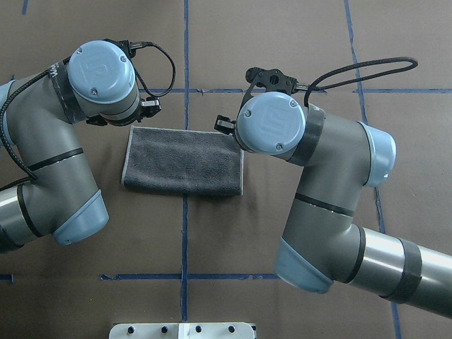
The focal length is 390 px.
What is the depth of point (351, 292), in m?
0.75
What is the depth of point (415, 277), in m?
0.46
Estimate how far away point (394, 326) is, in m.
0.73
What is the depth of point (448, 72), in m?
0.93
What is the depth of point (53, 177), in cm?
48.7
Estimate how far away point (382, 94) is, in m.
0.90
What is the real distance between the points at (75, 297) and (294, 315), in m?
0.41
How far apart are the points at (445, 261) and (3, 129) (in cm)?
56.3
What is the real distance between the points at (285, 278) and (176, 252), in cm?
32.0
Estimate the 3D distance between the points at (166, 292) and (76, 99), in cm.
43.6
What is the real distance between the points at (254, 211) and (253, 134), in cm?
37.3
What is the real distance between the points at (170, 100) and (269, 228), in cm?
34.9
